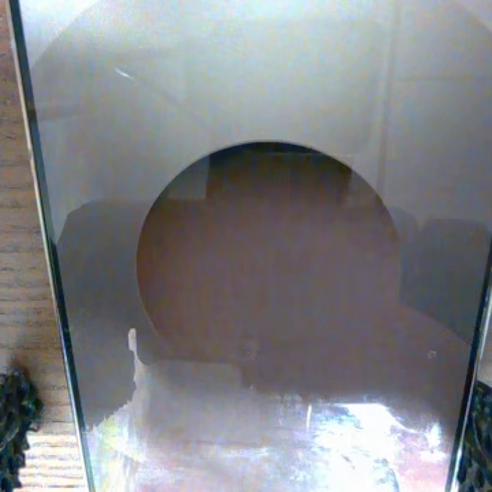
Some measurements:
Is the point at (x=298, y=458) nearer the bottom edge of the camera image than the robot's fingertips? yes
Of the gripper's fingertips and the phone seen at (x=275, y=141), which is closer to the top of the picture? the phone seen at (x=275, y=141)
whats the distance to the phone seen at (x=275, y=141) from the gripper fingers around 2.2 inches
